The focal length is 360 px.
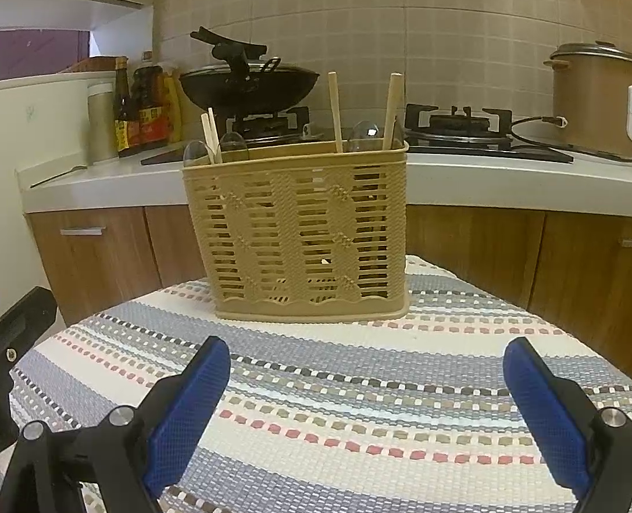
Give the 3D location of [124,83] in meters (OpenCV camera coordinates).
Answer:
(-0.525, -0.444, 0.769)

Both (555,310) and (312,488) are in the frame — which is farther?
(555,310)

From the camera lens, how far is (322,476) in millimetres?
173

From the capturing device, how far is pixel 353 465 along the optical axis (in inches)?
6.97

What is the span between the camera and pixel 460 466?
0.531 ft

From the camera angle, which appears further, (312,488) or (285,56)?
(285,56)

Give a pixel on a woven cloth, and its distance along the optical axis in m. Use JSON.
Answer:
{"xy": [371, 451], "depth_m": 0.184}

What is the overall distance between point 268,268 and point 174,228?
29.7 cm

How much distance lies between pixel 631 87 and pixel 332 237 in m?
0.671

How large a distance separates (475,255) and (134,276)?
56.5 cm

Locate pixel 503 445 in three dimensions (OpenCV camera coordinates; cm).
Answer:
(10.5, 11.2, 16.6)

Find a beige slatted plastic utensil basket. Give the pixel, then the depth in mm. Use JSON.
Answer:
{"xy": [299, 233], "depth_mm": 278}

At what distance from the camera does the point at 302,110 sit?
70.9cm

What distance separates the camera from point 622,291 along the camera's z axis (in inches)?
15.62

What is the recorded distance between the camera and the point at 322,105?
37.13 inches

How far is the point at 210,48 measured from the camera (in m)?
0.941

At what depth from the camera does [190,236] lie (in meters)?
0.526

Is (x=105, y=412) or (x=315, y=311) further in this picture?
(x=315, y=311)

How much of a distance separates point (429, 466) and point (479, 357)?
0.337 ft
